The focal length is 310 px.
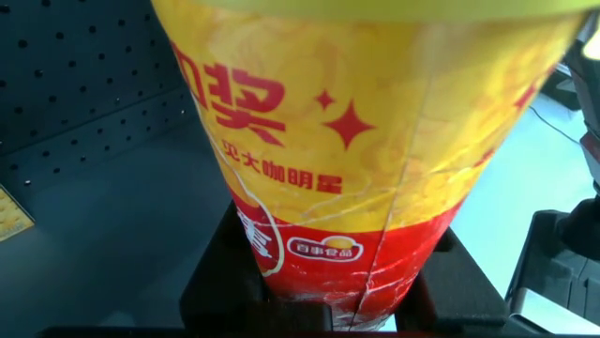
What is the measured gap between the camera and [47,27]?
228 mm

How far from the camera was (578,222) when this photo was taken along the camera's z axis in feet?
1.45

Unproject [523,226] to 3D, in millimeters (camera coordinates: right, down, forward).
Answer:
(379, 90, 518)

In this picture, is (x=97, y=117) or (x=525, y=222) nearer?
(x=97, y=117)

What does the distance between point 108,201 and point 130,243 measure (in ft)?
0.18

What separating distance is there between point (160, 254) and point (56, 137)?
144 mm

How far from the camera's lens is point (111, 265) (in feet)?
0.88

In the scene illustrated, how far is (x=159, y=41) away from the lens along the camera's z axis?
11.90 inches

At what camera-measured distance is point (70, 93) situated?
0.879 ft

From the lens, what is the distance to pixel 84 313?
0.788 feet

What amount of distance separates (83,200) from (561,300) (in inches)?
23.48

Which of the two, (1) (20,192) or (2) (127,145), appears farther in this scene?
(2) (127,145)

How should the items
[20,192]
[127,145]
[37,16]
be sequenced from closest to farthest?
[37,16] < [20,192] < [127,145]

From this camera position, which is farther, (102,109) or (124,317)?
(102,109)

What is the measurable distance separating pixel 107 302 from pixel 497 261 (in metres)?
0.50

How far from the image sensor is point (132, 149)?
0.35m

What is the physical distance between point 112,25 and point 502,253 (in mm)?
575

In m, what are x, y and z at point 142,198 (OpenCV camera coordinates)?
(-0.163, 0.026, 0.314)

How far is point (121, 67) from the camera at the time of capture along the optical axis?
28.9cm

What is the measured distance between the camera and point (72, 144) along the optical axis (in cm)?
29.6

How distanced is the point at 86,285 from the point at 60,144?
0.441ft

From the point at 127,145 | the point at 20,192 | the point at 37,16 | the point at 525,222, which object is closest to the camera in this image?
the point at 37,16

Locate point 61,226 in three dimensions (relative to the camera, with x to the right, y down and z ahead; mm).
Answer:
(-218, 48, 277)
